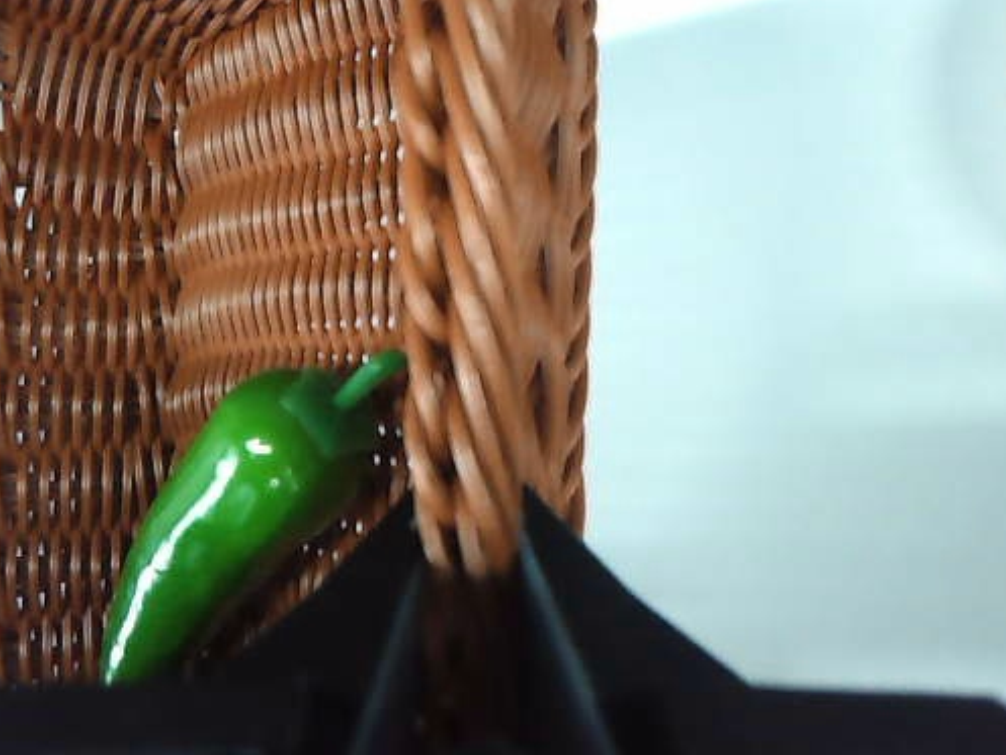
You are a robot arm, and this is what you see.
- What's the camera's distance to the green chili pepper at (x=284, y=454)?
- 17.4 centimetres.
